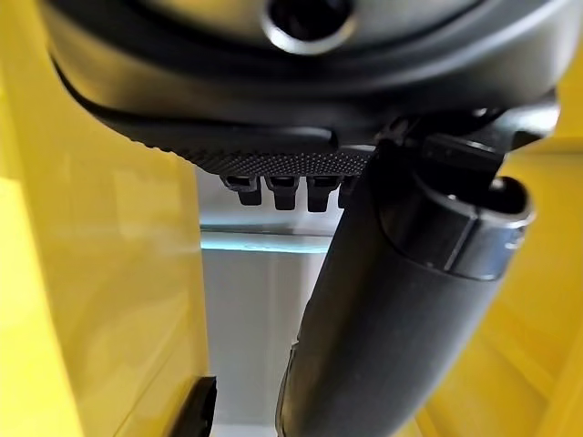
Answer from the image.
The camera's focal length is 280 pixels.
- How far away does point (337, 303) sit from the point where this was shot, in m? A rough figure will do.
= 0.09
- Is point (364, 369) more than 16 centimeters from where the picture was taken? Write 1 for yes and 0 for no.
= 0
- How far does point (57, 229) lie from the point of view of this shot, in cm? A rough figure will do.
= 7
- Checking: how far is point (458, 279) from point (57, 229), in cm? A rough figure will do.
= 10
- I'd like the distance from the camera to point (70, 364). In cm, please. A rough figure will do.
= 7
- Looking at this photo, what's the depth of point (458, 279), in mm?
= 69
